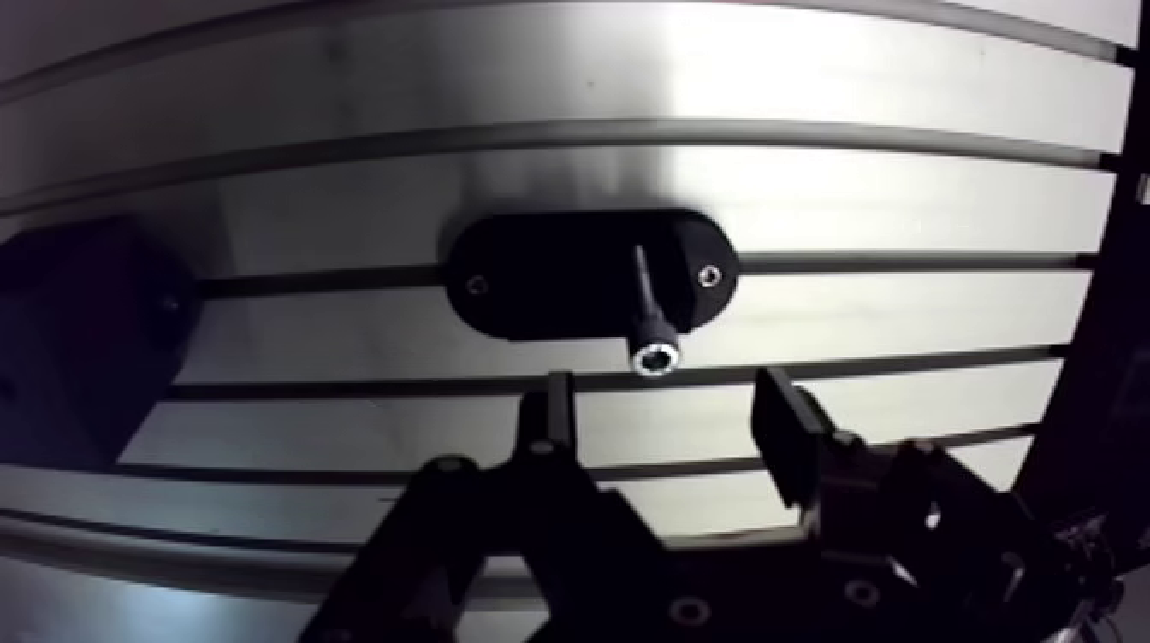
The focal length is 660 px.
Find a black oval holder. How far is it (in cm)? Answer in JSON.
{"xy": [591, 274], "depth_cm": 22.3}
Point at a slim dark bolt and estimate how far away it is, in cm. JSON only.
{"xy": [651, 325], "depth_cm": 19.4}
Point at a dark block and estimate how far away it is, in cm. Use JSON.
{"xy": [79, 342], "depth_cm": 18.5}
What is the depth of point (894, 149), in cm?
21.5
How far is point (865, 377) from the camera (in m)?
0.264
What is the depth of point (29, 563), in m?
0.321
